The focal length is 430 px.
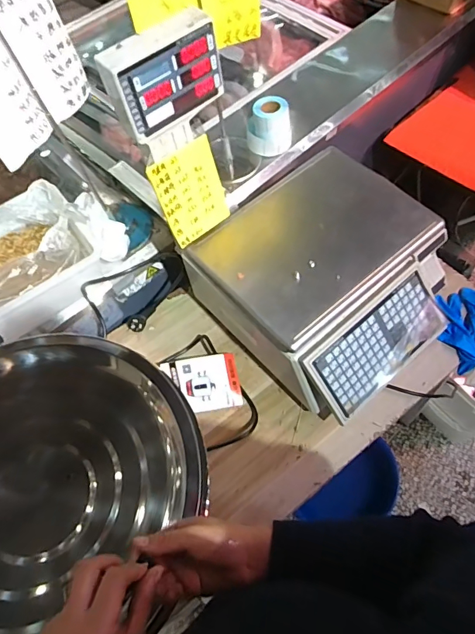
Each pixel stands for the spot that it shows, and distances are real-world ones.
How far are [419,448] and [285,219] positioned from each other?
105.6cm

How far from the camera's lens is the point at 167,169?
2.124ft

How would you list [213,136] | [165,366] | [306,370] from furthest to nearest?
[213,136]
[165,366]
[306,370]

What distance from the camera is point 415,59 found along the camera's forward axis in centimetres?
110.3

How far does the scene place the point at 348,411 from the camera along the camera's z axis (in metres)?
0.682

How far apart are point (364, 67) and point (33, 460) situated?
112.3 centimetres

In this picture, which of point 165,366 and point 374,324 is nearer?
point 374,324

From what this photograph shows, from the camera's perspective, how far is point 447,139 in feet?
3.823

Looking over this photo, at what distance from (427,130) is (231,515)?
3.661 ft

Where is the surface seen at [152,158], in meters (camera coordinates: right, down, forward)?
(-0.116, -0.219, 0.620)

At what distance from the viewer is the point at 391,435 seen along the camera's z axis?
4.696ft

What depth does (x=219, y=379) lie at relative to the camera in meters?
0.798

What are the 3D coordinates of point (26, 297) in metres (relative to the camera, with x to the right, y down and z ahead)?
(-0.349, -0.030, 0.740)

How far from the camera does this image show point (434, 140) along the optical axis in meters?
1.165

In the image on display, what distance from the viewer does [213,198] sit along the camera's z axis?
72.7cm

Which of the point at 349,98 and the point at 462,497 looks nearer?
the point at 349,98

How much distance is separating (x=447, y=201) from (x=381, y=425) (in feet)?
4.789

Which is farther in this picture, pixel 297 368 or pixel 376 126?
pixel 376 126

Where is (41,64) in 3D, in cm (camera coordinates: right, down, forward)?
(-27.9, -36.0, 65.6)

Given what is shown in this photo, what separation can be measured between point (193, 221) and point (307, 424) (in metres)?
0.410

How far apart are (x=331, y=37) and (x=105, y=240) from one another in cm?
89.1

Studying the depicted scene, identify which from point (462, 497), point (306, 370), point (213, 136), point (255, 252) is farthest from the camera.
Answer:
point (462, 497)

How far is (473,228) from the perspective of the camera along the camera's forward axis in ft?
6.022
